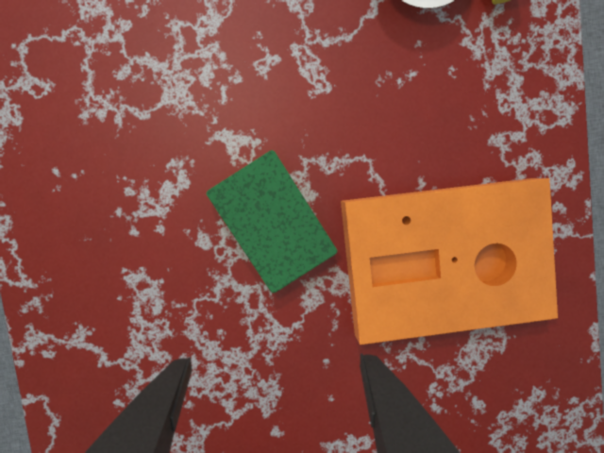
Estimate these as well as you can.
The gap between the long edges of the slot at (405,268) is 1 inch.
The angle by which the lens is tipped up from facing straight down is 7 deg.
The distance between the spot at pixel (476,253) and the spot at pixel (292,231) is 6 inches.
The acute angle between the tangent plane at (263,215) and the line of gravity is 90 deg.
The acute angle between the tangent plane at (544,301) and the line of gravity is 90 deg.
